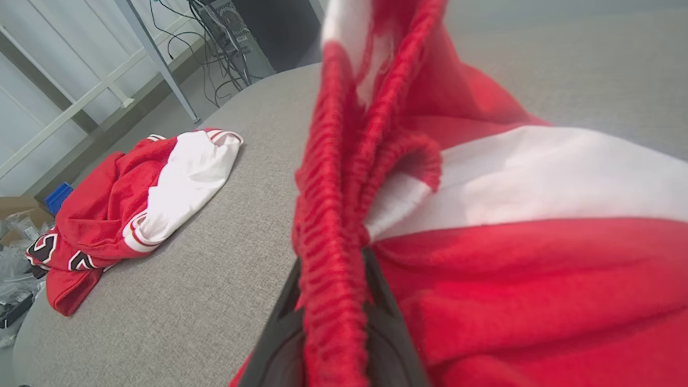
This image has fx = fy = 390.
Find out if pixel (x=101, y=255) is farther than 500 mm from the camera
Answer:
no
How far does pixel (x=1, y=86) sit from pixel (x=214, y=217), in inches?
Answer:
82.1 in
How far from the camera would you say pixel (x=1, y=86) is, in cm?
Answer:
171.5 cm
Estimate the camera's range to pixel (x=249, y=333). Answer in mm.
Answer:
210 mm
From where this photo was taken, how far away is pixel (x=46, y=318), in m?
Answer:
0.370 m
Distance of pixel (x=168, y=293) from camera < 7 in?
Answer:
no
